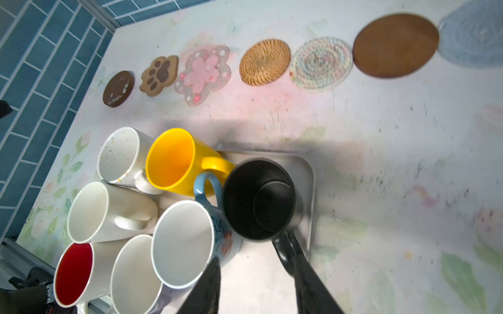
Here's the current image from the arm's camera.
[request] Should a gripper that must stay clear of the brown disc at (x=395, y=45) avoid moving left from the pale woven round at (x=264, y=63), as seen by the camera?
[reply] No.
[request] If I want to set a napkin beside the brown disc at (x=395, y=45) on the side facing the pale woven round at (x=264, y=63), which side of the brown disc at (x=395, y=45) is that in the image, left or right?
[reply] Left.
